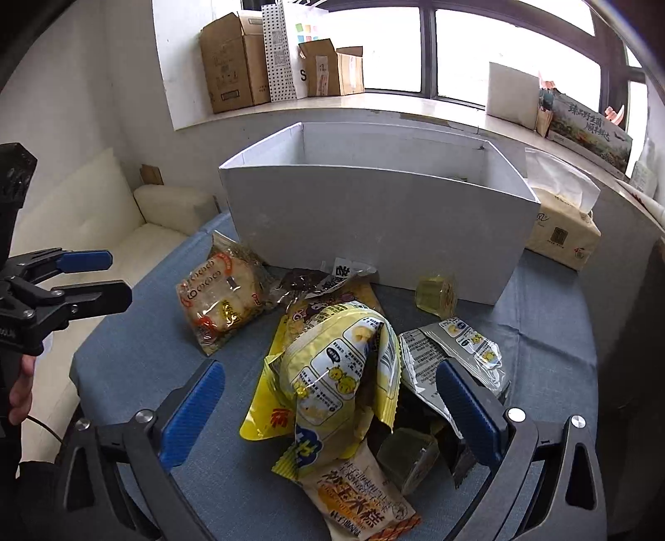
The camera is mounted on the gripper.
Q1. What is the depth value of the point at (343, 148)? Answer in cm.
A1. 34.8 centimetres.

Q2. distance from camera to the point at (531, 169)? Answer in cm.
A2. 24.1 centimetres.

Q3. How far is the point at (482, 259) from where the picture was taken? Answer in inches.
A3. 7.5 inches.

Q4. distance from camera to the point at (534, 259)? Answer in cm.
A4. 26.4 centimetres.

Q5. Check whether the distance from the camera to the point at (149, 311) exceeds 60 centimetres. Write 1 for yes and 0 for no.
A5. 0

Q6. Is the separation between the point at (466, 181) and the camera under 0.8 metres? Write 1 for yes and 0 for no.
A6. 1

